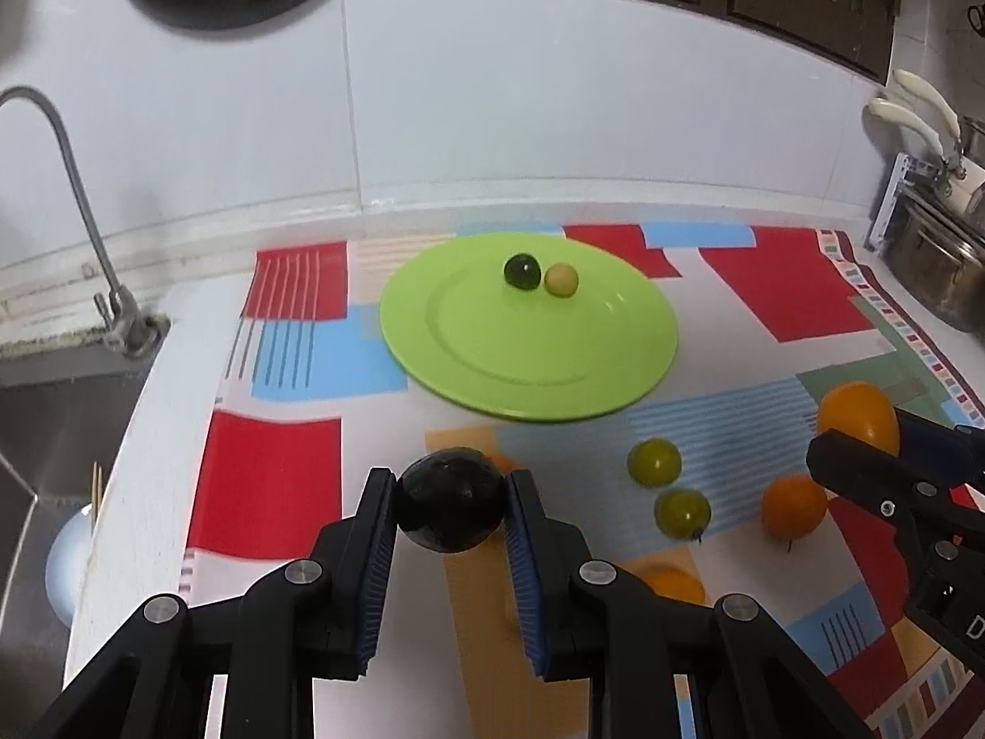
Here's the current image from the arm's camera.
Q: After rotating the frame by 180°, which direction from the orange-yellow fruit at (673, 583), right or left, would you look to find the dark round fruit at (452, 495)?
A) left B) right
A: B
Q: Would the orange-yellow fruit at (673, 583) have to move leftward in the image to sit directly above or below the dark round fruit at (452, 495)?
A) no B) yes
A: B
Q: Which would a tape measure from the camera show a bigger reading for, the dark round fruit at (452, 495) or the orange at (794, 502)?
A) the dark round fruit B) the orange
A: B
Q: For which would a laser rangefinder at the camera measure a shorter light flight time: the dark round fruit at (452, 495) or the orange at (794, 502)?
A) the dark round fruit B) the orange
A: A
